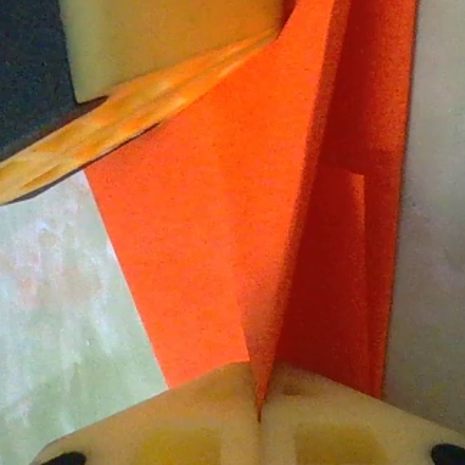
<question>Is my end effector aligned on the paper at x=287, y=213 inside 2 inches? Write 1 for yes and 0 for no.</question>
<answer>1</answer>
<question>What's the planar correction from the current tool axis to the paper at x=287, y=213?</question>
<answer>The gripper should go 0.2 inches to the right and 1.1 inches up.</answer>
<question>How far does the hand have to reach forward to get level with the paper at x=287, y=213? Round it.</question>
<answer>~1 centimeter.</answer>
